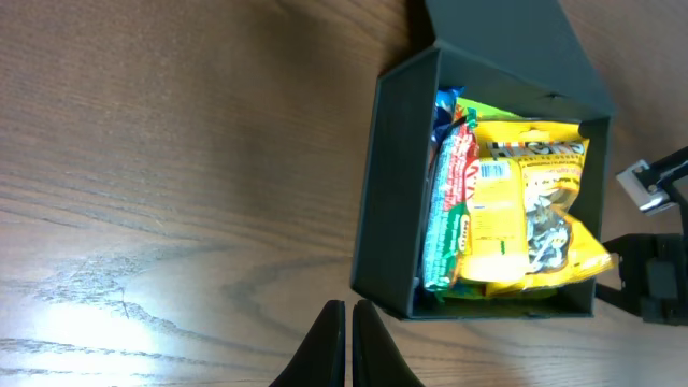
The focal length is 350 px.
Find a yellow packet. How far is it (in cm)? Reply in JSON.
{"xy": [543, 144], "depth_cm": 30.7}
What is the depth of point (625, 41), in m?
0.451
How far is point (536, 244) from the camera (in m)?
0.293
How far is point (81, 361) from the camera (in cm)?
21.7
